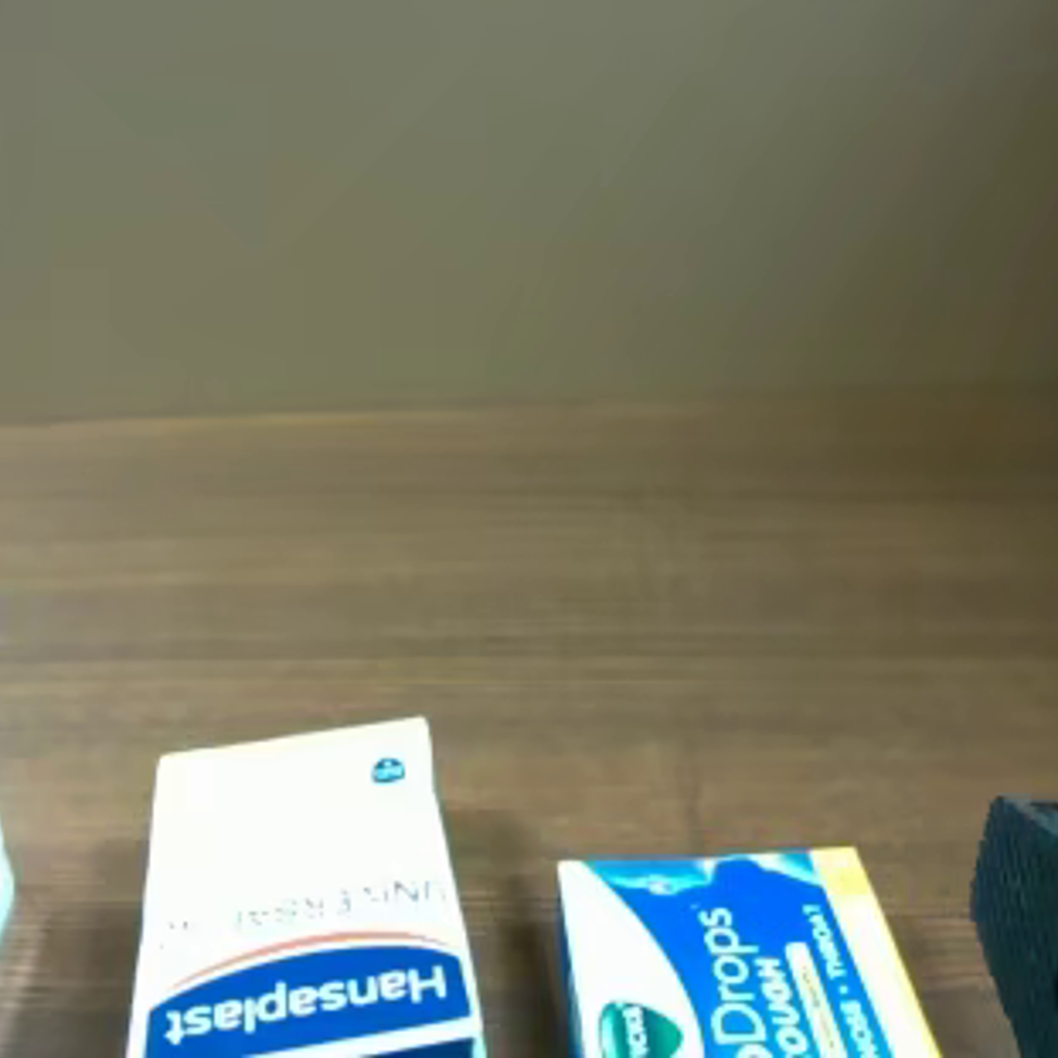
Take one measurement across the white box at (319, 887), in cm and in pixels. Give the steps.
True size ≈ 7.9 cm
Opposite edges: (147, 887), (454, 887)
Apparent size = 454 − 147 = 307 px
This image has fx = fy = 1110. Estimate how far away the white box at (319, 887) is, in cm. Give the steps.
Distance from the camera = focal length × true size / apparent size = 1110 × 7.9 / 307 = 28.6 cm
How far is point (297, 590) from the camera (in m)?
0.475
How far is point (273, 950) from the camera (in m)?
0.263
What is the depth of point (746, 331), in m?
0.622
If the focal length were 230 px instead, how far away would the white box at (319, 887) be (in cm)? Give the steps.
Distance from the camera = focal length × true size / apparent size = 230 × 7.9 / 307 = 5.9 cm
